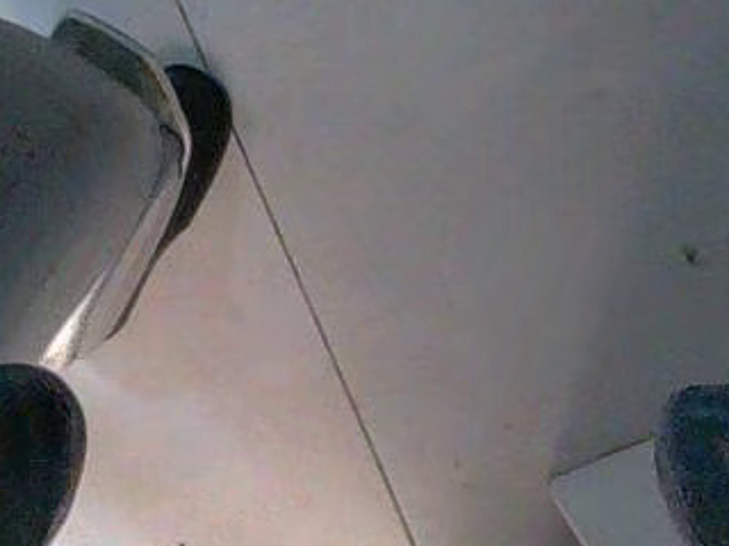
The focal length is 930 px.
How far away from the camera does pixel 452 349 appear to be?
0.648 meters

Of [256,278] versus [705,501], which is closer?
[705,501]

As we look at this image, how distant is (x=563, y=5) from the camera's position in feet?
1.927

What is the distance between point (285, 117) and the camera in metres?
0.597

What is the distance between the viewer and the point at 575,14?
589 millimetres

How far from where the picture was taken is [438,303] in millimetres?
643

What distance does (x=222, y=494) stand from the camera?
0.661 metres

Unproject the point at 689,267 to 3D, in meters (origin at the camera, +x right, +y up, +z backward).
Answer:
(0.216, 0.003, -0.628)

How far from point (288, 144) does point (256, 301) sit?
11.1 cm

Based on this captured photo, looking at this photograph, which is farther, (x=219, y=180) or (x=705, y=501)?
(x=219, y=180)

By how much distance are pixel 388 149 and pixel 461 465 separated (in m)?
0.234

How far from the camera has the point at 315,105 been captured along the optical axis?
59.5 centimetres

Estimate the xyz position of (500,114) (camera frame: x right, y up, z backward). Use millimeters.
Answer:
(85, 99, -596)

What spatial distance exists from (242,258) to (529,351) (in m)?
0.211

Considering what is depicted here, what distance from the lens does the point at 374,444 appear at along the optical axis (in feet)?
2.144

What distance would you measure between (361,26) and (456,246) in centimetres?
15.5

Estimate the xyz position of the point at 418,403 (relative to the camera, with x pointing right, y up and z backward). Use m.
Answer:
(0.037, -0.093, -0.653)

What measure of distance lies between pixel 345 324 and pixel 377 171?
107 mm

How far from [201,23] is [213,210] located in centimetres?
12.4

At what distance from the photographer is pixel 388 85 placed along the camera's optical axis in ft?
1.932
